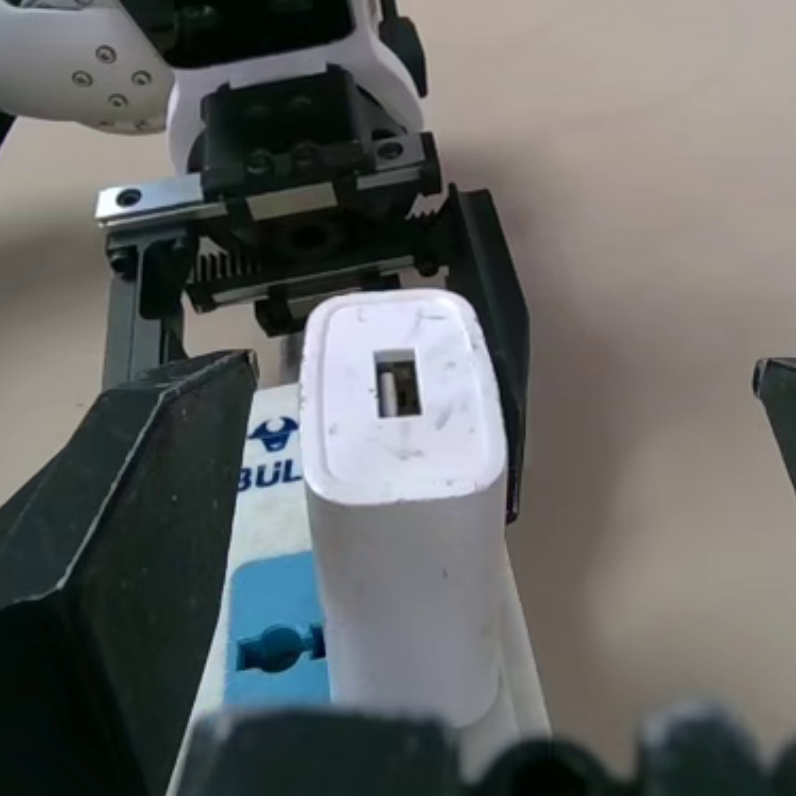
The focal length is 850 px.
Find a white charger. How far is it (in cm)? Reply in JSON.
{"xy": [403, 428], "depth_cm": 10.4}
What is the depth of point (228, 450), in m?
0.103
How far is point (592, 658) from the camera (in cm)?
15.4
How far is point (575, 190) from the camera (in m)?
0.299
